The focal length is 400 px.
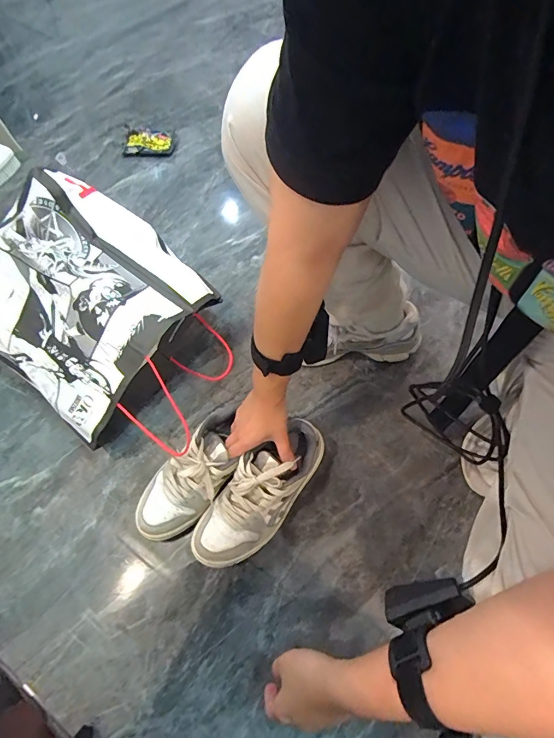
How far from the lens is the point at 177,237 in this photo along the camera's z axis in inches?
34.60

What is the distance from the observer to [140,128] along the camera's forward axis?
98.1cm

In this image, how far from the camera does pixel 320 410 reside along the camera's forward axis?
69.2cm

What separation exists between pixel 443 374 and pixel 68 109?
1.219 metres

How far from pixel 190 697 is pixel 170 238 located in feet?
2.673

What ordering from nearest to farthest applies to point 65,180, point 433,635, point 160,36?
point 433,635
point 65,180
point 160,36

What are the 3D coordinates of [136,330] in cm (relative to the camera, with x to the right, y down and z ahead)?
(-19.9, -5.5, 56.8)

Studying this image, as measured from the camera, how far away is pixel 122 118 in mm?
1060

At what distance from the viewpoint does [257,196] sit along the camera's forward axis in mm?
405

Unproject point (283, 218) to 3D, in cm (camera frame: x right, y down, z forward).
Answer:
(0.5, -12.2, 32.4)

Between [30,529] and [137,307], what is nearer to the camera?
[137,307]

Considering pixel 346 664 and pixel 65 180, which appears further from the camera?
pixel 65 180

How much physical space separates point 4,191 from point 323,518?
1.086 metres

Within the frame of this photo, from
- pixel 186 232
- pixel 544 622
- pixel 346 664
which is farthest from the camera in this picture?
pixel 186 232

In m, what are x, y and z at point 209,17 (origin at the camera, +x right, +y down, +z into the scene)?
(-0.210, -1.097, 1.247)

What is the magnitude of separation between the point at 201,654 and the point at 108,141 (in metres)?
1.123

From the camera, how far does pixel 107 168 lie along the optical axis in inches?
38.44

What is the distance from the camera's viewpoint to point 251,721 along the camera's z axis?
0.530 metres

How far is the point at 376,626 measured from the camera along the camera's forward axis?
0.565 metres

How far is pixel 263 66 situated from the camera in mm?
341

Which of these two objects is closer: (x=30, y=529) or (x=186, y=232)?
(x=30, y=529)

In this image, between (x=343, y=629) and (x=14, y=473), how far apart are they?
58.6 cm

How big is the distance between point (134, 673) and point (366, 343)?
1.969ft
